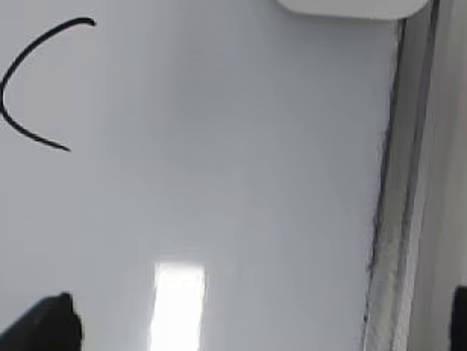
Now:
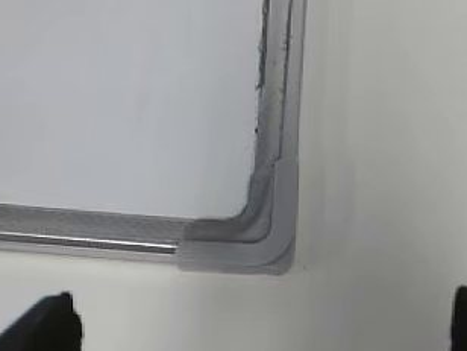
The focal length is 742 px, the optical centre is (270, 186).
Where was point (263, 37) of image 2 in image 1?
[376, 205]
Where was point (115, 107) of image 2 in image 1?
[212, 286]
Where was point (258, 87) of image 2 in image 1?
[369, 268]
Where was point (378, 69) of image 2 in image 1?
out of view
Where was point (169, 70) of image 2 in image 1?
[270, 244]
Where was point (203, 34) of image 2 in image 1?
[309, 199]
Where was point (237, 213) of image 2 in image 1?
out of view
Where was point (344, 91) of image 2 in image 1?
[460, 261]
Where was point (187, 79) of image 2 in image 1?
[290, 255]
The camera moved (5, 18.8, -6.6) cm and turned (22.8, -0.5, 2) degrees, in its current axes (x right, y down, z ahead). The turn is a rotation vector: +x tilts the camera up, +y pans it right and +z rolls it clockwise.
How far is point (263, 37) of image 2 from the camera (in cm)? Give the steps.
Same point in image 1: (376, 205)
Lens distortion: small
Corrected for the turn = (376, 205) rotated by (-22.8, 0.5, -2) degrees = (399, 516)
Shift in y = 516 − 37 = 479 px
Pixels from centre = 516 − 186 = 330 px
Depth = (focal length × move down − pixels from centre × move ahead) ÷ shift = (742 × 18.8 − 330 × (-6.6)) ÷ 479 = (13949.6 − (-2178)) ÷ 479 = 16127.6 ÷ 479 = 33.7 cm
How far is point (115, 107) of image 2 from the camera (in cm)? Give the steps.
Same point in image 1: (212, 286)
Lens distortion: small
Corrected for the turn = (212, 286) rotated by (-22.8, 0.5, -2) degrees = (220, 625)
Shift in y = 625 − 107 = 518 px
Pixels from centre = 625 − 186 = 439 px
Depth = (focal length × move down − pixels from centre × move ahead) ÷ shift = (742 × 18.8 − 439 × (-6.6)) ÷ 518 = (13949.6 − (-2897.4)) ÷ 518 = 16847 ÷ 518 = 32.5 cm
